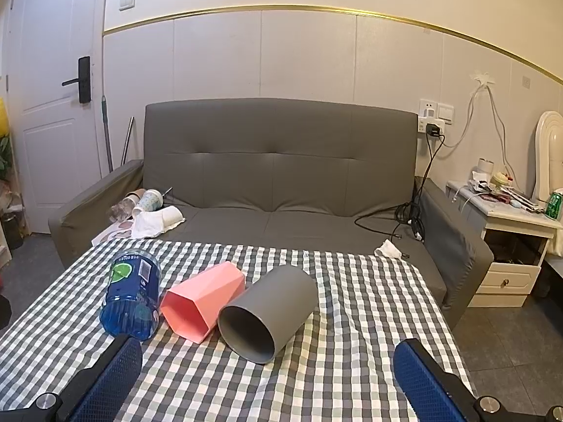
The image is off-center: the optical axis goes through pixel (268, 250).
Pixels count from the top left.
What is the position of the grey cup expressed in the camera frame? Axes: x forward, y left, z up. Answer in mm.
(300, -9, -42)
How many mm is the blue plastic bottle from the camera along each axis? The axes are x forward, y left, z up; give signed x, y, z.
(289, 147, -62)
